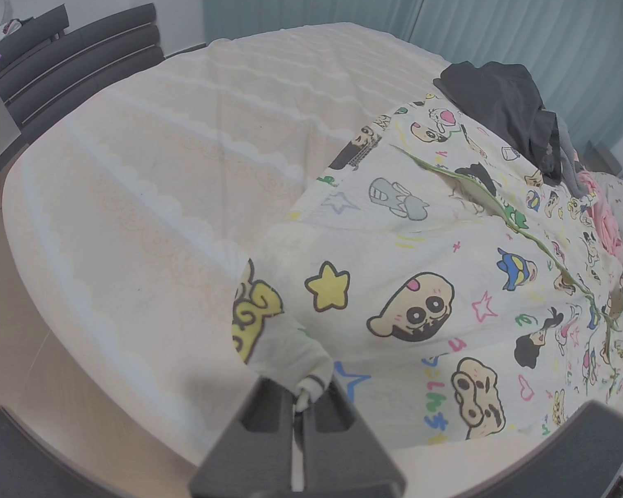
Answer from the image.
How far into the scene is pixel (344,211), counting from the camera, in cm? 13.3 cm or so.
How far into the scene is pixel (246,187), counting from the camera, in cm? 13.5 cm or so.
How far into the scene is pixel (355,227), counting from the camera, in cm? 12.4 cm or so.
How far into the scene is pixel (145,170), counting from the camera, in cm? 12.8 cm or so.
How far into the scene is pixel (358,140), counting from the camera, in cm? 17.9 cm or so.
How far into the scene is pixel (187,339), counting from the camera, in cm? 8.8 cm or so.
